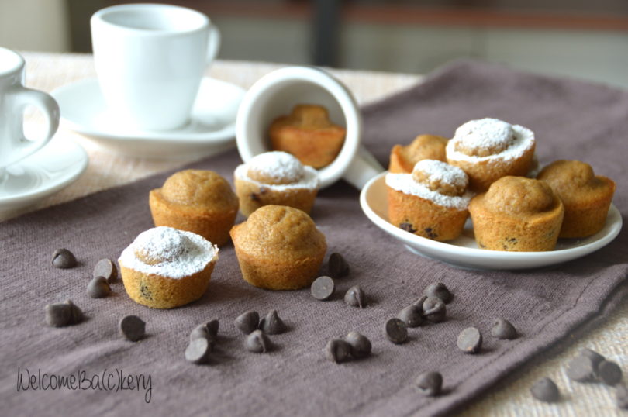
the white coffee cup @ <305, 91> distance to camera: 63 centimetres
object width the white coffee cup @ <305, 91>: 6 centimetres
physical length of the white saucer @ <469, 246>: 11 centimetres
